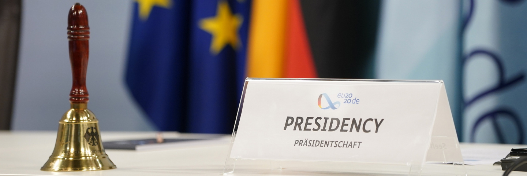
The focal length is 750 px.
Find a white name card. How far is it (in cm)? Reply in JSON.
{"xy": [346, 121], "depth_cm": 98.4}
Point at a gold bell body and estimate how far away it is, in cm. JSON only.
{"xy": [78, 143], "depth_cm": 102.8}
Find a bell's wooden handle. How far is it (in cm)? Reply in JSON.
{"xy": [78, 52], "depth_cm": 103.7}
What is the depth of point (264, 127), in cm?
100.5
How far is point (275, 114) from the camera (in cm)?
101.1
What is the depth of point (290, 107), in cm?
100.9
